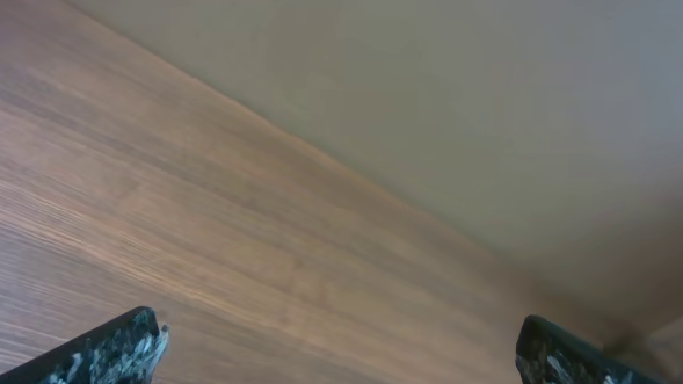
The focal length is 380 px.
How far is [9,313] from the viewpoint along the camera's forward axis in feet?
0.686

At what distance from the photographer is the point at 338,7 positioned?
53.3cm

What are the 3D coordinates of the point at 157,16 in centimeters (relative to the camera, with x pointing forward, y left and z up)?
(53.4, 26.1, 24.8)

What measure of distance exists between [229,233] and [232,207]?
4.0cm

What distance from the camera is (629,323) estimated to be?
0.896 metres

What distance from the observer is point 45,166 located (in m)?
0.296

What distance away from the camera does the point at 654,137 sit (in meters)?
0.643

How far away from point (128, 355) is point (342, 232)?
396 millimetres

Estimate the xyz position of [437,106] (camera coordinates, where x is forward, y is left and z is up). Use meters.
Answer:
(0.611, -0.156, 0.139)

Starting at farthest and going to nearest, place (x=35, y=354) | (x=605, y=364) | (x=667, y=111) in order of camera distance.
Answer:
(x=667, y=111), (x=35, y=354), (x=605, y=364)

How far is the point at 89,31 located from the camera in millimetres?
490

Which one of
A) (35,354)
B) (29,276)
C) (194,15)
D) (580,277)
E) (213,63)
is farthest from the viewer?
(580,277)

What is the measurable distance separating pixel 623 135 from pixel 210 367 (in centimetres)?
72.6

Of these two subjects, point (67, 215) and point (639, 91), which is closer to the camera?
point (67, 215)

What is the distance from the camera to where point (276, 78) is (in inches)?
23.00

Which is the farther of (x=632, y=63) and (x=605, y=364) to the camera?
(x=632, y=63)

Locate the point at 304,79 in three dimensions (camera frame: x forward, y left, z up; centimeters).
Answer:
(58.6, 5.7, 17.4)

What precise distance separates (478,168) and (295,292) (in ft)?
1.488

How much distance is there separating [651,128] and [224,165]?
2.290 feet

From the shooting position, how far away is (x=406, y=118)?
0.621m

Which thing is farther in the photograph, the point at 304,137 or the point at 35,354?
the point at 304,137

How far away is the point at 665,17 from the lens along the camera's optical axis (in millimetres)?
542

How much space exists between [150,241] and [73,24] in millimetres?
364
